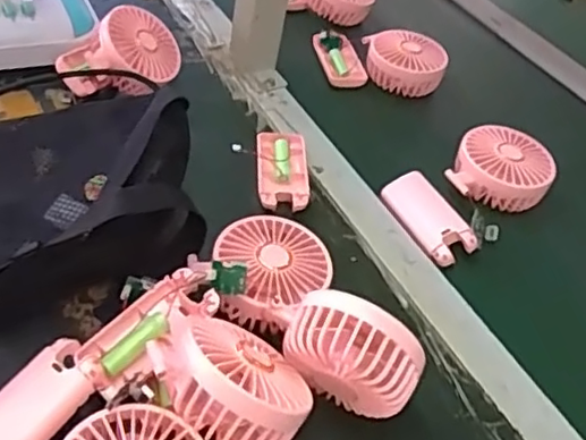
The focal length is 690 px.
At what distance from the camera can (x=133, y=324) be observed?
1.547 ft

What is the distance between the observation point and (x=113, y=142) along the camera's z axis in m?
0.522

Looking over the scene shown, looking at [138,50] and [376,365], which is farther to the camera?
[138,50]

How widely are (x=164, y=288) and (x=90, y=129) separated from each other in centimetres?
14.4

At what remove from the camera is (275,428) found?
414 millimetres

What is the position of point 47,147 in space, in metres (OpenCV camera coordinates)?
(-0.189, -0.056, 0.522)

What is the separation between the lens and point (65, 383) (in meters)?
0.430

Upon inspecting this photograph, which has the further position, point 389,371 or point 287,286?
point 287,286

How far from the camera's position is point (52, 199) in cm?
50.1

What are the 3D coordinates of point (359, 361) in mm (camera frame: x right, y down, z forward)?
(40, 83, 439)

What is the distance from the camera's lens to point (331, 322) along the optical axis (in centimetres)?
44.4

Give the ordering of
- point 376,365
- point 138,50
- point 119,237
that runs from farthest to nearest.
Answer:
point 138,50, point 119,237, point 376,365

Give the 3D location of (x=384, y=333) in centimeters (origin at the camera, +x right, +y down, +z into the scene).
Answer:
(5.5, 6.7, 43.8)

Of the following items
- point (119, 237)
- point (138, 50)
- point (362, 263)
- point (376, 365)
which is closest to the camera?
point (376, 365)

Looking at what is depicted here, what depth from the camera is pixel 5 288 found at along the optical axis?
445 millimetres

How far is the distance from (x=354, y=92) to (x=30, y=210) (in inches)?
15.25

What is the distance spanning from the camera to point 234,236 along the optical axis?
527mm

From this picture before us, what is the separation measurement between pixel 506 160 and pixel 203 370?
0.374 m

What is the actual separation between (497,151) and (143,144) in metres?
0.342

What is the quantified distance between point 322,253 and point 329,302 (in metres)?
0.086

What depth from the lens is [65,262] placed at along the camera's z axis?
18.45 inches

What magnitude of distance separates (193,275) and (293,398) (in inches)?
4.37

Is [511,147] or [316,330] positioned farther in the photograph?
[511,147]
